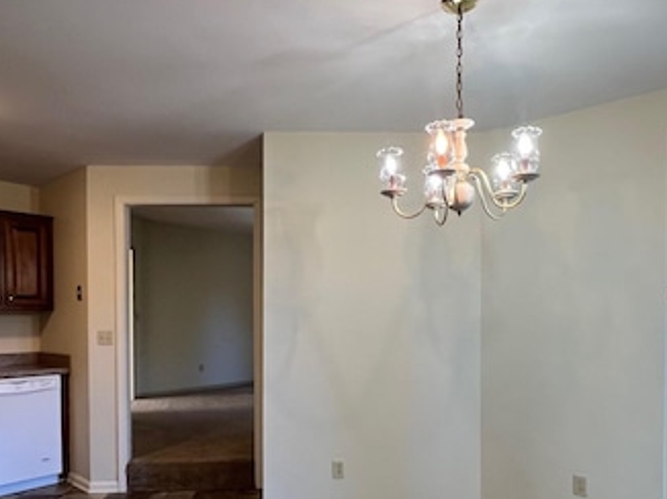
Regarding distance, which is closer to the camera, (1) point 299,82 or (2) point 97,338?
(1) point 299,82

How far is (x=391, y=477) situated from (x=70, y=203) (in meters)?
3.43

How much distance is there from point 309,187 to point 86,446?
276cm

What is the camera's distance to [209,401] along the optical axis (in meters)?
6.81

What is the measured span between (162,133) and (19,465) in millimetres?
2805

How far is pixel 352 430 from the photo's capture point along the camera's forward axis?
3.28 m

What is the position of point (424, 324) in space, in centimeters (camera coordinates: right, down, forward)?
(60, 53, 337)

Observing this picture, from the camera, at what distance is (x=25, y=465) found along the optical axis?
12.6 ft

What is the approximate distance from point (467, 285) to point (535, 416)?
3.08ft

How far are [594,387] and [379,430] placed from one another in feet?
4.37

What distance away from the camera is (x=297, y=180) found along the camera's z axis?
3.48 metres

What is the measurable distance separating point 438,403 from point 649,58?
2.18 meters

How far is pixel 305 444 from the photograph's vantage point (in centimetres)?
326

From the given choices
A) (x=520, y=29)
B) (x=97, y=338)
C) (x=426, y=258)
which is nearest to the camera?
(x=520, y=29)

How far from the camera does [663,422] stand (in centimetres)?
268

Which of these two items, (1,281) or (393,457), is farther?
(1,281)

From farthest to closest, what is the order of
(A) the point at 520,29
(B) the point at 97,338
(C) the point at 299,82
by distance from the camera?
(B) the point at 97,338, (C) the point at 299,82, (A) the point at 520,29

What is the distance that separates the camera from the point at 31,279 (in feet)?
14.5

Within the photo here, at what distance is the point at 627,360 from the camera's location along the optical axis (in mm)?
2835

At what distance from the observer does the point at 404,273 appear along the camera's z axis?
341cm

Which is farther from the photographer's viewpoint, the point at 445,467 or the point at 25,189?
the point at 25,189

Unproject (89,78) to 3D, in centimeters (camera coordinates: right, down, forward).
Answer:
(-123, -82, 275)

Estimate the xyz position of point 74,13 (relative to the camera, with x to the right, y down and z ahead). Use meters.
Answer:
(-1.02, -0.90, 2.19)
